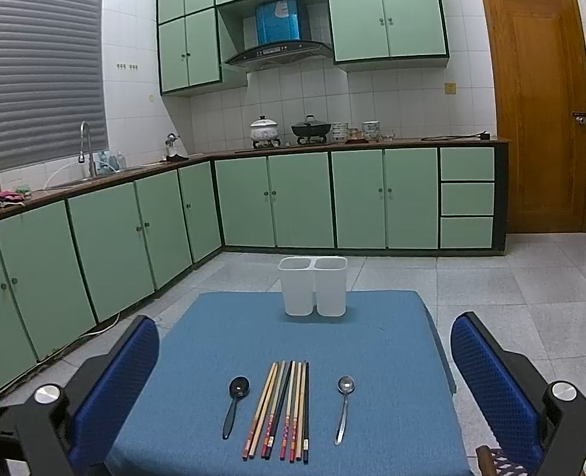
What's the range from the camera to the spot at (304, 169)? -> ~252 centimetres.
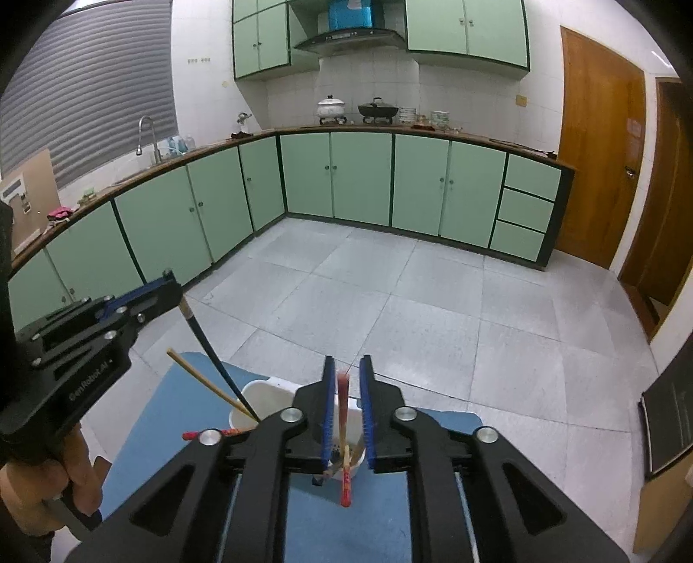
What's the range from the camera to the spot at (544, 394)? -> ~85 centimetres.
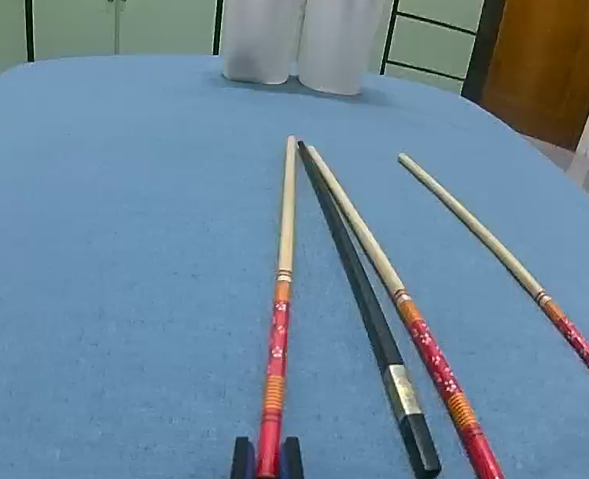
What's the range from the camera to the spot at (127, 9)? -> ~195 centimetres.
